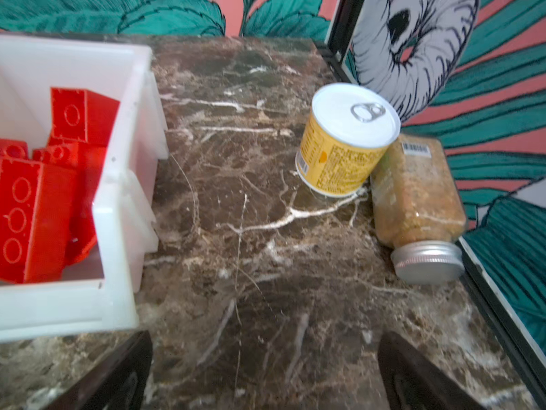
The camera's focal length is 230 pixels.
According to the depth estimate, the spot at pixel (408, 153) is 0.195 meters from the camera.
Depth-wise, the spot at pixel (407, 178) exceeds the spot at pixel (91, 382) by 0.121 meters.
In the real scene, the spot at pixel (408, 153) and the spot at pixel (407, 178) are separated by 0.025 meters, point to point.
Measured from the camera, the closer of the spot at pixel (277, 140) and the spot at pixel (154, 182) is the spot at pixel (154, 182).
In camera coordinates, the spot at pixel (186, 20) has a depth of 0.376 meters.
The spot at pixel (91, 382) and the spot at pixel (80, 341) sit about 0.104 meters from each other.
